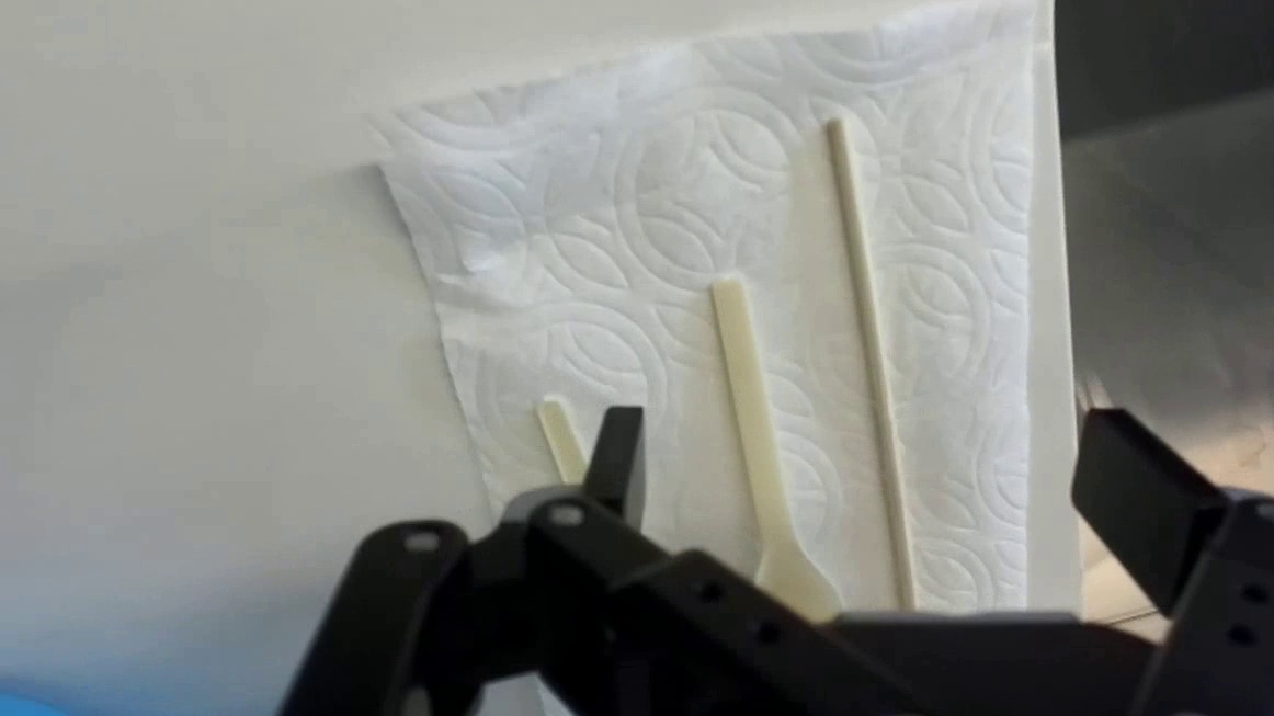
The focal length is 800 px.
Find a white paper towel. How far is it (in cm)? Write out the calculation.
Location: (611, 184)
Endpoints: (432, 294), (1026, 303)
Apparent size = sqrt((1026 - 432)^2 + (303 - 294)^2) = 594 px
Real size: about 18.1 cm
Distance = focal length * real size / apparent size = 800 * 18.1 / 594 = 24.4 cm
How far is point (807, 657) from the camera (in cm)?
8.0
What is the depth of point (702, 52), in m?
0.22
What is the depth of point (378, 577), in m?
0.10
